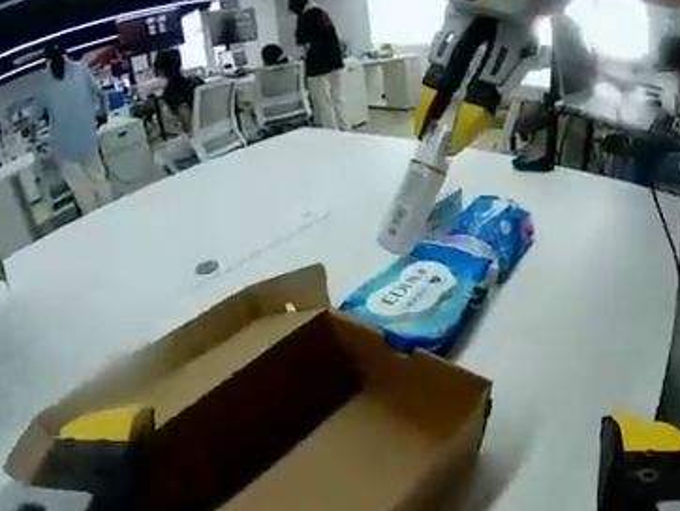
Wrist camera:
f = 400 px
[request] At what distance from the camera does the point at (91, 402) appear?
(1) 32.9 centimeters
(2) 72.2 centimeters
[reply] (1)
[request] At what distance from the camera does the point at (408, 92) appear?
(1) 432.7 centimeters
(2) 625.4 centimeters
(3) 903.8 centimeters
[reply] (1)
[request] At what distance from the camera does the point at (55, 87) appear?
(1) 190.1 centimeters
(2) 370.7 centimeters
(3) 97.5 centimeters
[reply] (1)
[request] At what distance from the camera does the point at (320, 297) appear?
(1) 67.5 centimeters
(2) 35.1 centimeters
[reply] (2)
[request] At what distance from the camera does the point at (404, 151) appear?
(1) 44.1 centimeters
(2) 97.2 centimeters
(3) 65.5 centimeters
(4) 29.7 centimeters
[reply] (2)
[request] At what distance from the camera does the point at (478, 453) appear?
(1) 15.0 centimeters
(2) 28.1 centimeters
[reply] (2)
